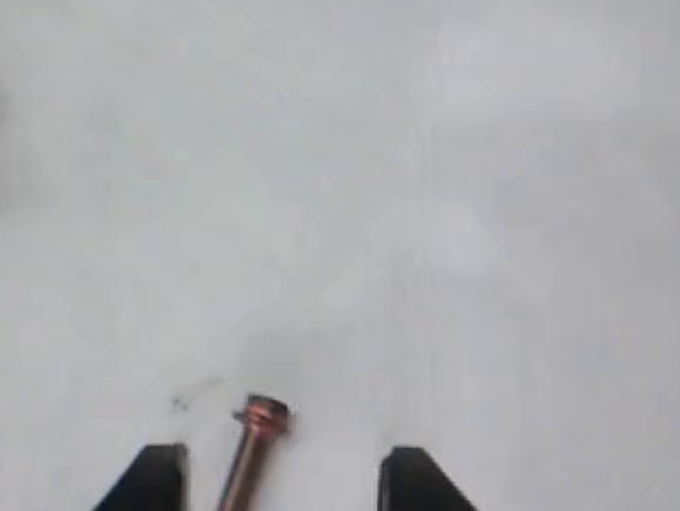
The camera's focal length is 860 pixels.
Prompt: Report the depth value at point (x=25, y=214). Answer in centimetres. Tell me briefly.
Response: In this image, the depth of point (x=25, y=214) is roughly 27.6 cm.

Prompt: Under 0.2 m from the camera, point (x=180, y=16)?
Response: Nope.

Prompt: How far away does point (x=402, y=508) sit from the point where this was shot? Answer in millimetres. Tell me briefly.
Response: Seen from the camera, point (x=402, y=508) lies at a depth of 100 mm.

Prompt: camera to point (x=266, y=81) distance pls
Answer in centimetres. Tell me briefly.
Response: Along the camera's viewing axis, point (x=266, y=81) is 30.6 cm out.

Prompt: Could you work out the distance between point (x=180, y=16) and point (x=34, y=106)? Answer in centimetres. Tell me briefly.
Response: Point (x=34, y=106) lies at a distance from point (x=180, y=16) of about 6.2 cm.

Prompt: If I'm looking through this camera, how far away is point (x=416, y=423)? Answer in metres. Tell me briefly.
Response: The distance between the lens and point (x=416, y=423) is 0.273 m.

